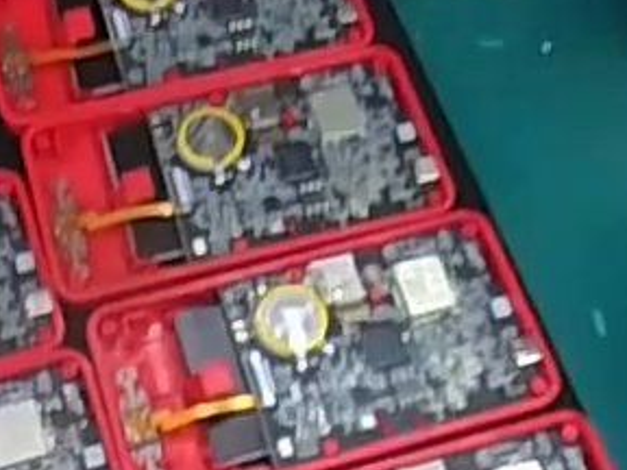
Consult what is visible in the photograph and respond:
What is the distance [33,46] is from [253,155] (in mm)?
84

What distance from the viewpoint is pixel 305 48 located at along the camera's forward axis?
418mm

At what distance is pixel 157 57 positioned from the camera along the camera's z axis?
41.0 cm

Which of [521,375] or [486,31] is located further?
[486,31]

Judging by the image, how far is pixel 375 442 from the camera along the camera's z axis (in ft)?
1.19

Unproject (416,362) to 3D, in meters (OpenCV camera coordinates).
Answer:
(0.029, 0.036, 0.374)

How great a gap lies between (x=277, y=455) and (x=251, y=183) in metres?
0.08

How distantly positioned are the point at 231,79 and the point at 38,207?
2.97 inches

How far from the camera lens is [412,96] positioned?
41.2 cm

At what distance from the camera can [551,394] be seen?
37.2 centimetres

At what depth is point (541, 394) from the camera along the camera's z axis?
0.37m

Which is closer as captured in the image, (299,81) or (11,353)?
(11,353)

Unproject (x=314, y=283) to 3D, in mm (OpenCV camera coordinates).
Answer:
(0, 14, 379)

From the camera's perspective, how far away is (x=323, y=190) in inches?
15.58

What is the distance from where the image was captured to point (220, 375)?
36.0 centimetres

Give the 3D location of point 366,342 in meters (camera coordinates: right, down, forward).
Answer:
(0.015, 0.030, 0.374)

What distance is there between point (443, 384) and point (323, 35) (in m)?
0.12

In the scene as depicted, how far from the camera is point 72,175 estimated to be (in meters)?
0.40

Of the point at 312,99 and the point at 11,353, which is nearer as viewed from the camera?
the point at 11,353

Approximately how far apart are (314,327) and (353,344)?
0.01m

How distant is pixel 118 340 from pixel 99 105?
0.08m
